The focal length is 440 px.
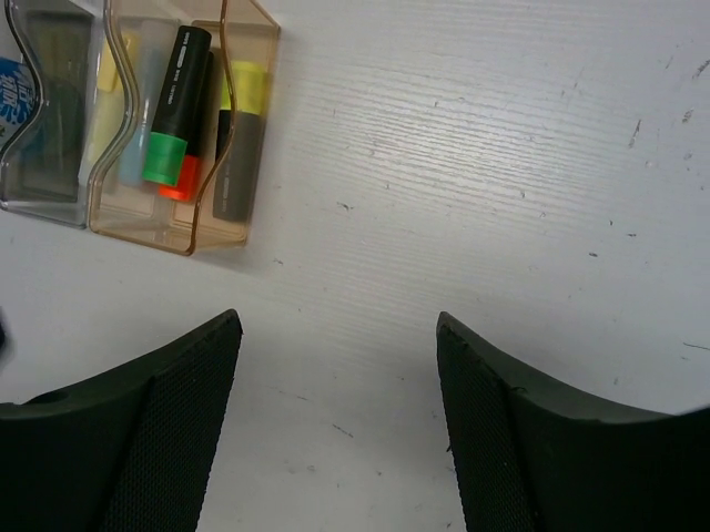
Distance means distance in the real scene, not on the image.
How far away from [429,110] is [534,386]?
0.715 feet

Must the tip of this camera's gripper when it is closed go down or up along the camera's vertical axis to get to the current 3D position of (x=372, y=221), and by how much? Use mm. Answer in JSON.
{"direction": "up", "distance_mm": 50}

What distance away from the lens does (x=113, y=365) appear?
1.175 feet

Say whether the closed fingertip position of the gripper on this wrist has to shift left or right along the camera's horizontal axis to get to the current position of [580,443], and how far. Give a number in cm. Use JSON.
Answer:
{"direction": "right", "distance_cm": 3.5}

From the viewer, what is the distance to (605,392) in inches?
9.80

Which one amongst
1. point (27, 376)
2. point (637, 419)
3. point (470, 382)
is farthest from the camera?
point (27, 376)

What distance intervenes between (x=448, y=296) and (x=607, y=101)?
140 millimetres

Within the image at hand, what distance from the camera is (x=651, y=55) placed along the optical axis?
22.8 centimetres

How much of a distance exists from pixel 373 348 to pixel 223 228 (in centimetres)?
13.0

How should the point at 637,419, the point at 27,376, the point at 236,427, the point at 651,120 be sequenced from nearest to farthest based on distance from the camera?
the point at 637,419 < the point at 651,120 < the point at 236,427 < the point at 27,376

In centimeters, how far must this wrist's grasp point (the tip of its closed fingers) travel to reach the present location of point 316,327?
15.4

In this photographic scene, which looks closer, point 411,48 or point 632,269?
point 632,269

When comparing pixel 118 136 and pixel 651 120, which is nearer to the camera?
pixel 651 120

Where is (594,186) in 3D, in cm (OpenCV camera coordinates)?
(13.4, -4.8, 24.2)

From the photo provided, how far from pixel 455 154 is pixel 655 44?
115mm

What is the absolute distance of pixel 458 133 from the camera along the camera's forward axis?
0.261m

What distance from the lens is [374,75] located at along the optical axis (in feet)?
0.898

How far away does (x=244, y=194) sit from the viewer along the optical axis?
0.982 feet

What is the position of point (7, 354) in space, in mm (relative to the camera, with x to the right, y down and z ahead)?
(-322, 75, 397)

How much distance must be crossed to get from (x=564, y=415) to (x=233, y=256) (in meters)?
0.279

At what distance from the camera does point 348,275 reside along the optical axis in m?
0.290

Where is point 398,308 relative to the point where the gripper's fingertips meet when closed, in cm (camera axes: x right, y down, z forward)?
(3.4, 0.7, 13.2)

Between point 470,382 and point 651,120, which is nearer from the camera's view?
point 470,382

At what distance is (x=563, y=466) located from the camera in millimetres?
60

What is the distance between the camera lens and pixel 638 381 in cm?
24.3

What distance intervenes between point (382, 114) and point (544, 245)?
0.418 ft

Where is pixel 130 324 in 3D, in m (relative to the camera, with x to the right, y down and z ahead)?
(-0.182, 0.042, 0.350)
